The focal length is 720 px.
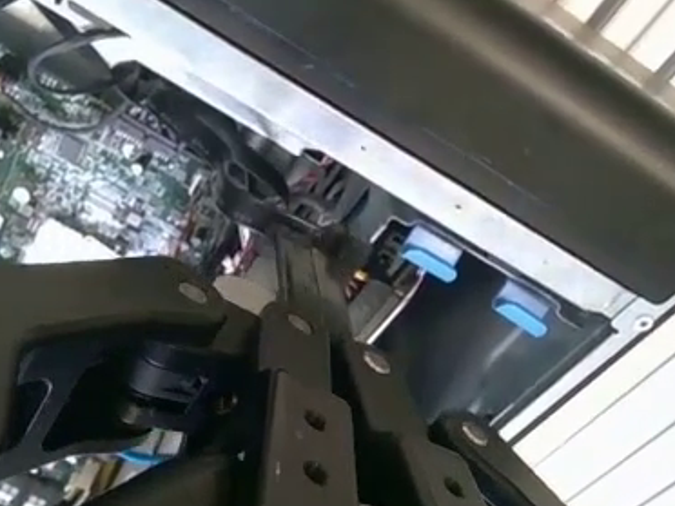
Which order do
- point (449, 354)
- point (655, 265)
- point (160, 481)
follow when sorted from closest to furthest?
point (160, 481) → point (655, 265) → point (449, 354)

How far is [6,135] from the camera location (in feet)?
1.105

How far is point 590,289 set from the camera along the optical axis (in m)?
0.193

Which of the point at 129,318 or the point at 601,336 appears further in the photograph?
the point at 601,336

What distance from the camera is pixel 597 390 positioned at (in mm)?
422

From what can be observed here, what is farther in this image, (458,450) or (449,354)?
(449,354)

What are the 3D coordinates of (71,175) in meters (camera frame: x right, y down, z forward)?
(-0.134, -0.039, 0.354)

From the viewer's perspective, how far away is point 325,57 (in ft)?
0.544

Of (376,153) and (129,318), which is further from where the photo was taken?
(376,153)

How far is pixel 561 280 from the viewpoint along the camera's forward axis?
0.193 metres

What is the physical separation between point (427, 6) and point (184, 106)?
0.618ft

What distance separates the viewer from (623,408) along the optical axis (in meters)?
0.427

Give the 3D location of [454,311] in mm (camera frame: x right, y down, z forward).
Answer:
(47, 24, 299)

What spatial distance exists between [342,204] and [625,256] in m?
0.097

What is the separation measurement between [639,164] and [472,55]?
4.9 centimetres

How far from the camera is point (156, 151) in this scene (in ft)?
1.116

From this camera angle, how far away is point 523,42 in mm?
168

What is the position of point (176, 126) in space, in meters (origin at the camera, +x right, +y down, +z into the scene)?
(-0.076, -0.059, 0.336)

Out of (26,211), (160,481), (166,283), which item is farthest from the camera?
(26,211)

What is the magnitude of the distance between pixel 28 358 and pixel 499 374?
19.2cm

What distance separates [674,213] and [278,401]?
0.423 ft

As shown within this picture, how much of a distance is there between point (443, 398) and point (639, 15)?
17.9cm

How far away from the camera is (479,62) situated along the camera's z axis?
0.166 meters
